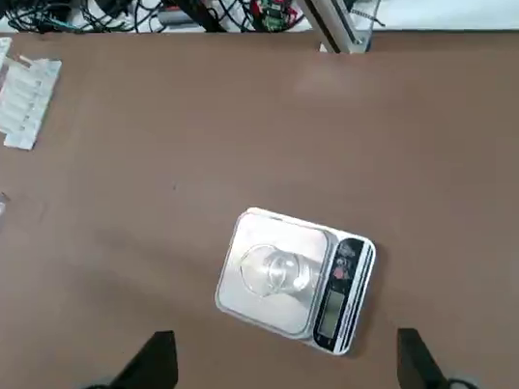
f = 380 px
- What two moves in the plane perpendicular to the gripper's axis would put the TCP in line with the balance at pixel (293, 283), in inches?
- left by 0.6 inches and down by 3.4 inches
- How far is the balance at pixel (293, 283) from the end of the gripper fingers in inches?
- ~12.8 inches
